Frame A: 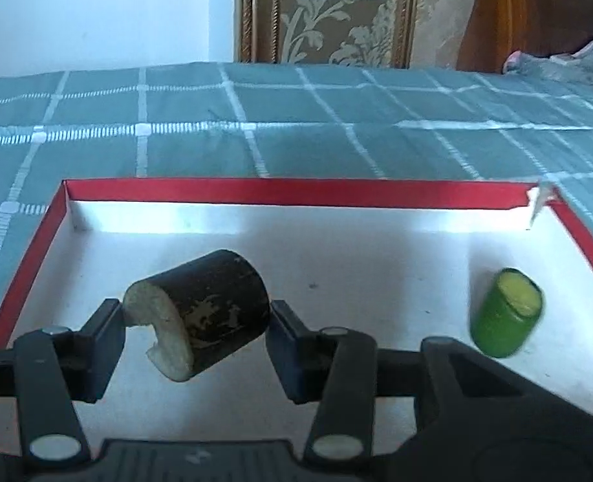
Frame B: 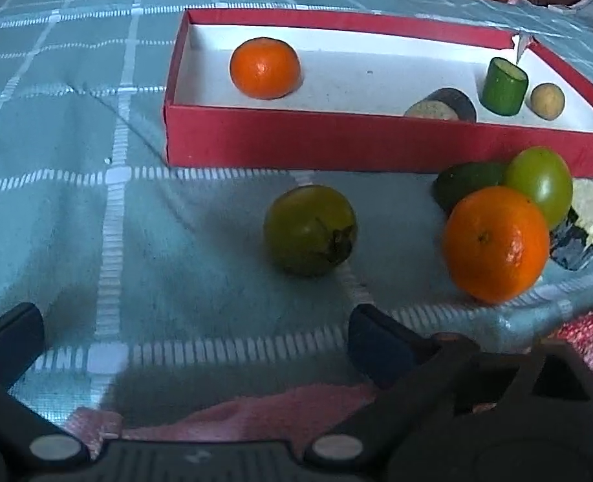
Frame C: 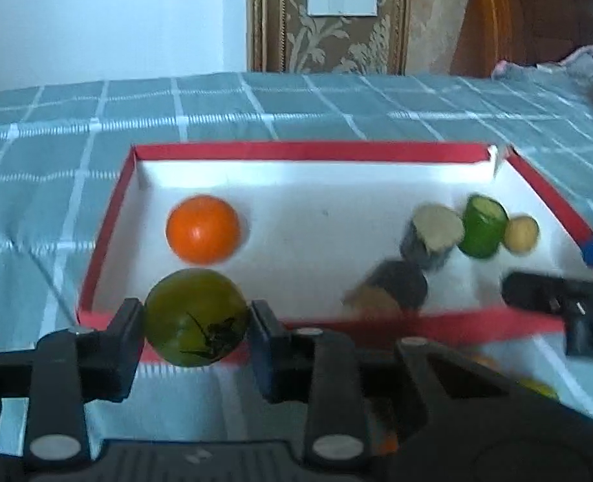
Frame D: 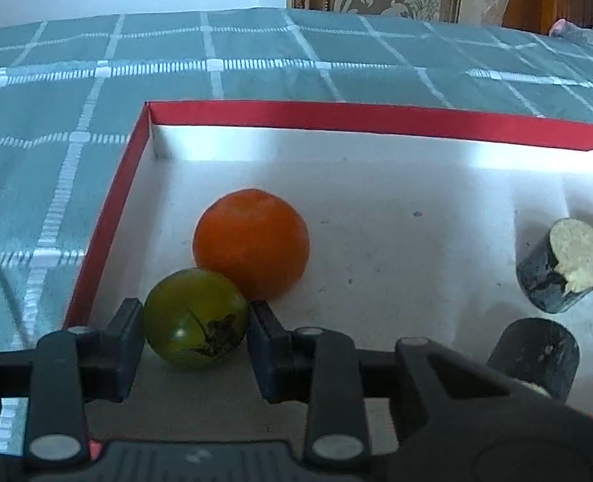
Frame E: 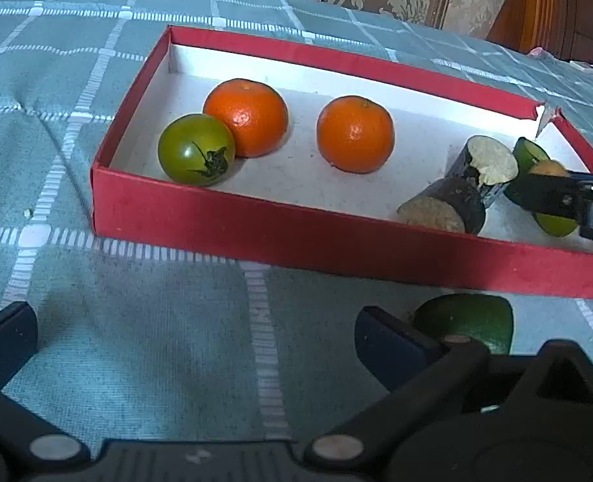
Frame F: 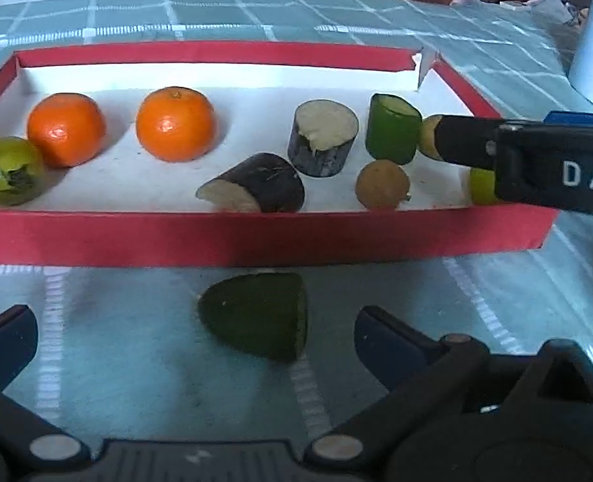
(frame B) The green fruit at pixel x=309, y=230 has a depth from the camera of 17.0 centimeters.
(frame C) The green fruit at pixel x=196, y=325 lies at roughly 13.8 centimeters from the camera.
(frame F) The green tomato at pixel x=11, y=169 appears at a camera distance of 19.3 centimeters.
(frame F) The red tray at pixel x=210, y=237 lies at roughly 18.7 centimeters from the camera.
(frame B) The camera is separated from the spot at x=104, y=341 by 15.1 centimeters.
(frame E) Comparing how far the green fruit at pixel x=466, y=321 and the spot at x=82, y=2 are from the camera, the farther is the spot at x=82, y=2.
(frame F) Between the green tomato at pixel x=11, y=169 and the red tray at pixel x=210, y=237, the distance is 10.2 centimeters.
